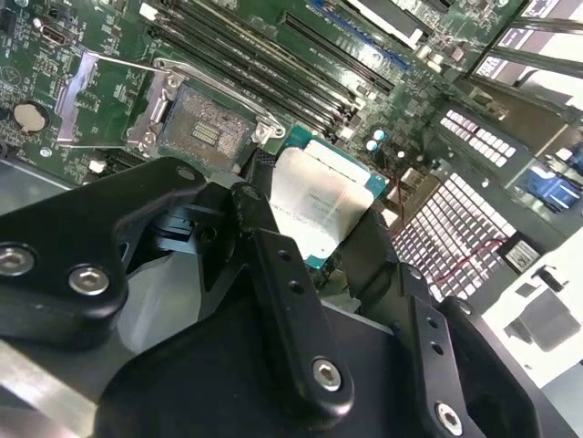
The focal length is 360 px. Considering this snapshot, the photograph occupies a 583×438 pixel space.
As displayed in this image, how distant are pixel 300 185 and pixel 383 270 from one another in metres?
0.05

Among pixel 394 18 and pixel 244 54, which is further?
pixel 244 54

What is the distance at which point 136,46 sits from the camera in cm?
24.0

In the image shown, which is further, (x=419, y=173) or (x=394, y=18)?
(x=419, y=173)

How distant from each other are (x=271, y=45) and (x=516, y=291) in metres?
0.21

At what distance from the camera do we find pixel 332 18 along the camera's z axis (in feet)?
0.77

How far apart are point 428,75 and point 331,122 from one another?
77 mm

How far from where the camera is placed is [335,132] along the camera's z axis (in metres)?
0.27

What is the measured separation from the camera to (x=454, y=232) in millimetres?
229

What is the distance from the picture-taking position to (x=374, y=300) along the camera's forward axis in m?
0.12

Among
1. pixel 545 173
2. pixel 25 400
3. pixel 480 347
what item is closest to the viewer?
pixel 25 400

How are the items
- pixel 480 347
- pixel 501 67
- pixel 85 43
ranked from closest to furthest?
1. pixel 480 347
2. pixel 85 43
3. pixel 501 67

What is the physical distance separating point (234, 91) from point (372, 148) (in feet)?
0.36

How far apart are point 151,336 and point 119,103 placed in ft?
0.54

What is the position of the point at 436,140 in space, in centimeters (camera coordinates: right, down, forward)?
(11.3, -5.8, 27.6)

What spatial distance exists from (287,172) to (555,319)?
0.22 meters

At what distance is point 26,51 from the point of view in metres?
0.24

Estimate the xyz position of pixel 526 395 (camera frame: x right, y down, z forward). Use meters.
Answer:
(0.058, 0.044, 0.087)

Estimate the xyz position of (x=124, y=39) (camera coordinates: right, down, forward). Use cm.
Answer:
(-11.0, -11.7, 23.8)

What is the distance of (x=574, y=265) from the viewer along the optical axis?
0.517 feet

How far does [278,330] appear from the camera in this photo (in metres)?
0.07

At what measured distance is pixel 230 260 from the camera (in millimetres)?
98

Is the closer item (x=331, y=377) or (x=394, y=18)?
(x=331, y=377)
